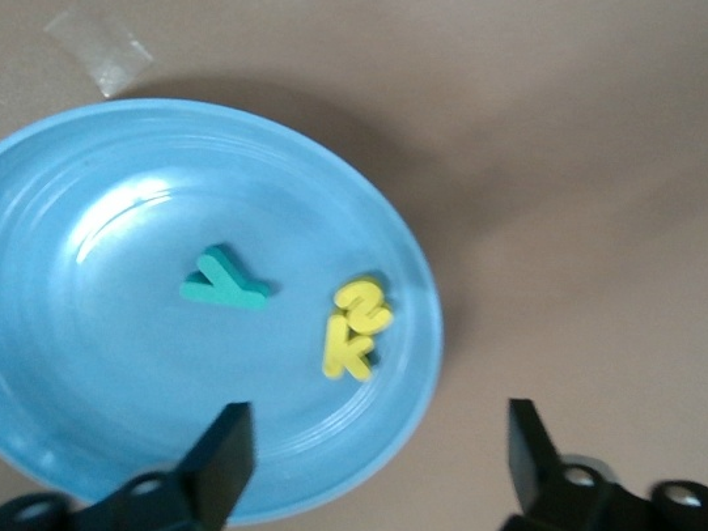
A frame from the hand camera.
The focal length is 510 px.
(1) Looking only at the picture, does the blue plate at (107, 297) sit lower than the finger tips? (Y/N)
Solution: N.
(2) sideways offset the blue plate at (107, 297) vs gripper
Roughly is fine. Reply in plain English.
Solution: The side-to-side move that centers the gripper on the blue plate at (107, 297) is 12 cm left.
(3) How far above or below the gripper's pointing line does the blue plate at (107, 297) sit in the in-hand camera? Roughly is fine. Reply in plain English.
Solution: For the arm to point straight at the blue plate at (107, 297), its up/down shift in the gripper's own frame is 3 cm up.
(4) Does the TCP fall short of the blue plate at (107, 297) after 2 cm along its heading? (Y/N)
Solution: Y.
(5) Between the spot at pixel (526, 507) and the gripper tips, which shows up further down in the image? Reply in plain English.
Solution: The spot at pixel (526, 507) is further down in the image.
